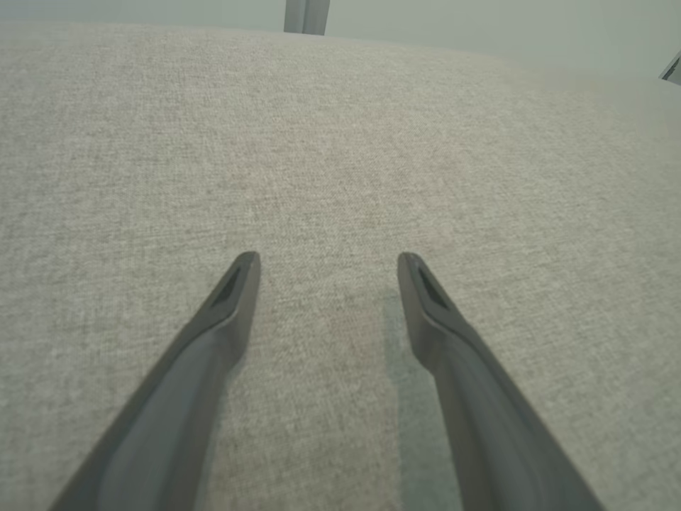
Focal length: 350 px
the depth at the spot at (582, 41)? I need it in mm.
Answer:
Its depth is about 743 millimeters.
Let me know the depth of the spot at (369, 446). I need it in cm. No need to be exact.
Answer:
The spot at (369, 446) sits about 9 centimeters away.
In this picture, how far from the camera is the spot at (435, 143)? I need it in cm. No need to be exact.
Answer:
I'd estimate 18 centimeters.
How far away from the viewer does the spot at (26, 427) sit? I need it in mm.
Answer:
Roughly 71 millimeters from the viewpoint.
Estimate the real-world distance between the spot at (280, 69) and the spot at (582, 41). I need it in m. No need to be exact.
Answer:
About 0.86 meters.
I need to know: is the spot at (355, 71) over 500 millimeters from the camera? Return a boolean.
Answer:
False
